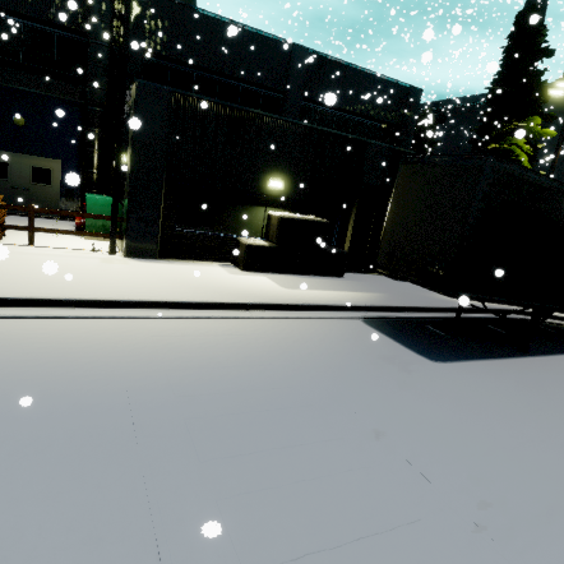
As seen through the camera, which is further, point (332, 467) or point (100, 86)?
point (100, 86)

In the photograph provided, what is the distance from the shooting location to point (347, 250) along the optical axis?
15.9 meters

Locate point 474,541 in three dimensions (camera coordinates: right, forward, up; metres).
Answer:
(1.85, 3.82, -2.50)

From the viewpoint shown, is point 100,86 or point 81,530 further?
point 100,86

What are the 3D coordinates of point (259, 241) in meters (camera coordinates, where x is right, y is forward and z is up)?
(-0.71, 13.37, 1.29)

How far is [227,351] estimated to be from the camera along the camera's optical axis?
7.42m

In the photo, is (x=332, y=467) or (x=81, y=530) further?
(x=332, y=467)

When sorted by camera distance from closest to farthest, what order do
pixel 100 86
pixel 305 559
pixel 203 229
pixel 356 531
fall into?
pixel 305 559
pixel 356 531
pixel 203 229
pixel 100 86

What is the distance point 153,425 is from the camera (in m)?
4.90

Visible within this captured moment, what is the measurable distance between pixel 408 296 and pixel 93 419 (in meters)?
10.8

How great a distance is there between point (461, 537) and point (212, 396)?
344cm

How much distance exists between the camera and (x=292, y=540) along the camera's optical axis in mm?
3547

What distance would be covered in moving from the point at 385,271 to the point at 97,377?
22.3 feet

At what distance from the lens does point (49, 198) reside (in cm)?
1847

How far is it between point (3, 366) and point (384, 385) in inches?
228

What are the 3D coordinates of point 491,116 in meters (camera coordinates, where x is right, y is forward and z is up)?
(11.25, 21.66, 8.79)

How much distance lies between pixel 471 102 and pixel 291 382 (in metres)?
47.0

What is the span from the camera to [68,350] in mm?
6521

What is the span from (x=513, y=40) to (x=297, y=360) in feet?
79.3

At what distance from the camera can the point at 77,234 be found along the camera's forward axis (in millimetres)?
12383

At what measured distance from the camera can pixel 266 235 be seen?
1400 centimetres

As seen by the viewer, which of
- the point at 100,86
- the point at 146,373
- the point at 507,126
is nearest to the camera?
the point at 146,373

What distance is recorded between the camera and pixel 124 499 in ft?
12.3
